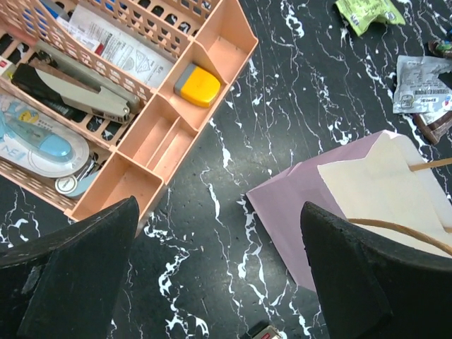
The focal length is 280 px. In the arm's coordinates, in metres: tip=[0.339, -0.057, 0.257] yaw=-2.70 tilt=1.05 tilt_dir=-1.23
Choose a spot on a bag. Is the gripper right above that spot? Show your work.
Bag: pixel (376, 181)
Where the gripper would land: (190, 213)
Error right in the picture ≈ 0.127 m
Error up in the picture ≈ 0.021 m
Picture right, in the arm's axes = (cos(yaw), sin(yaw)) = (cos(-2.70), sin(-2.70)) = (-0.904, -0.427)
Picture up, in the arm's axes = (-sin(yaw), cos(yaw)) = (0.427, -0.904)
Move = error right × picture right + error up × picture up = 0.127 × (-0.904, -0.427) + 0.021 × (0.427, -0.904) = (-0.106, -0.073) m
New position = tip + move = (0.339, -0.057) + (-0.106, -0.073) = (0.233, -0.130) m
Length of the move = √((-0.106)² + (-0.073)²) = 0.129 m
Lined up (within 0.02 m)? 0.129 ≥ 0.02, so no
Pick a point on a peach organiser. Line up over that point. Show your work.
Peach organiser: pixel (145, 153)
Where the gripper would land: (190, 213)
Error right in the picture ≈ -0.064 m
Error up in the picture ≈ 0.079 m
Picture right, in the arm's axes = (cos(yaw), sin(yaw)) = (cos(-2.70), sin(-2.70)) = (-0.904, -0.427)
Picture up, in the arm's axes = (-sin(yaw), cos(yaw)) = (0.427, -0.904)
Move = error right × picture right + error up × picture up = -0.064 × (-0.904, -0.427) + 0.079 × (0.427, -0.904) = (0.092, -0.044) m
New position = tip + move = (0.339, -0.057) + (0.092, -0.044) = (0.431, -0.101) m
Length of the move = √(0.092² + (-0.044)²) = 0.102 m
Lined up before the move (within 0.02 m)? 0.102 ≥ 0.02, so no
